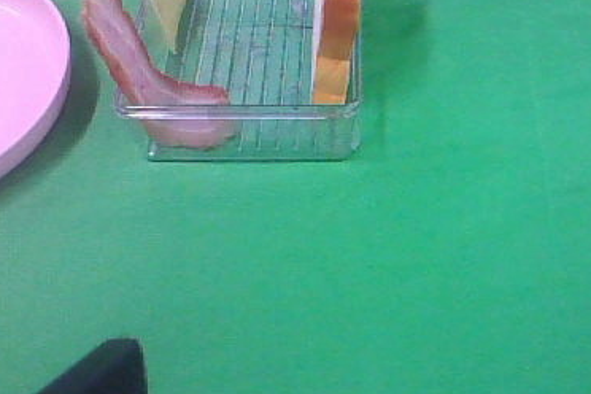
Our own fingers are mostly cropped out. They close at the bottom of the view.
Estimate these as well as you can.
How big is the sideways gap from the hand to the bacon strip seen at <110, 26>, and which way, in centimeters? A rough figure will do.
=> 13 centimeters left.
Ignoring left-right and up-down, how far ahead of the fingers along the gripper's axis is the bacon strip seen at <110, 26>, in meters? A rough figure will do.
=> 0.33 meters.
